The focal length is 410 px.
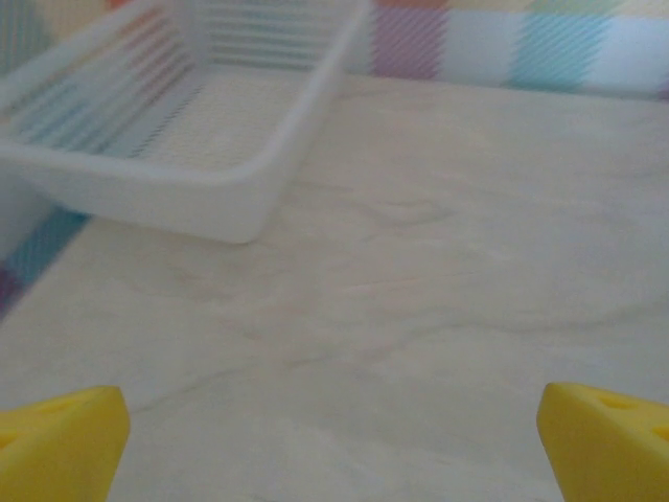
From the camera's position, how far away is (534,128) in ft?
1.440

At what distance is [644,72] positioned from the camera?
476mm

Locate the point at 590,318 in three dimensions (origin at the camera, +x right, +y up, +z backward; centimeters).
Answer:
(18.4, -4.6, -28.6)

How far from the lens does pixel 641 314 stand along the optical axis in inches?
11.28

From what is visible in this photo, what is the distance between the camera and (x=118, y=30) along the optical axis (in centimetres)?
43.2

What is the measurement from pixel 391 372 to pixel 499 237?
153mm

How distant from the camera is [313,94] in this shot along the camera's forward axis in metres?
0.304

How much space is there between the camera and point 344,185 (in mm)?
391

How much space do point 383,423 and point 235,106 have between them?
39.7cm

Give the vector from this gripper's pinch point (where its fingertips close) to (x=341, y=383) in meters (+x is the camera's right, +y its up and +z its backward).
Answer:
(0.007, -0.049, -0.172)

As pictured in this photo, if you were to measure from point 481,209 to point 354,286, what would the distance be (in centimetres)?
13.9

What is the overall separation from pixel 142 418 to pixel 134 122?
0.333 metres

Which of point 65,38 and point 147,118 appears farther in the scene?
point 147,118

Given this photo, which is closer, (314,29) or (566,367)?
(566,367)

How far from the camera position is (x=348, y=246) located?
0.340 meters

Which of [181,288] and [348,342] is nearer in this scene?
[348,342]

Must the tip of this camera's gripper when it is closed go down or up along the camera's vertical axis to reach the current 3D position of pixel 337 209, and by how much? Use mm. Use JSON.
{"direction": "up", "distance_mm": 73}

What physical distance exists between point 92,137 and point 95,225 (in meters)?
0.102

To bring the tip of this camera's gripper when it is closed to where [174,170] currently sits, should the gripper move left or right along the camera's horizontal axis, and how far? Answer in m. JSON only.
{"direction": "left", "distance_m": 0.095}

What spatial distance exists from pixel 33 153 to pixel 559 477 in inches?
12.84

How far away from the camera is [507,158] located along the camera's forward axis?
1.335 feet

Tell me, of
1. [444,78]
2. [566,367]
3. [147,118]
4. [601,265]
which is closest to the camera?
[566,367]

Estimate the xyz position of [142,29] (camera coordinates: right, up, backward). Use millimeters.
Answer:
(-211, 253, -462)

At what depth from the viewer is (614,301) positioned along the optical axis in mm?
294

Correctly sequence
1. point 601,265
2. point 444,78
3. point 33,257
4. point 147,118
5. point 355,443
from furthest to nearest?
1. point 444,78
2. point 147,118
3. point 33,257
4. point 601,265
5. point 355,443

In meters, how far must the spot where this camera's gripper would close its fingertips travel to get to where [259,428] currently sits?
0.176

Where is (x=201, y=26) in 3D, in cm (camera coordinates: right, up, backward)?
(-16.0, 28.4, -51.2)
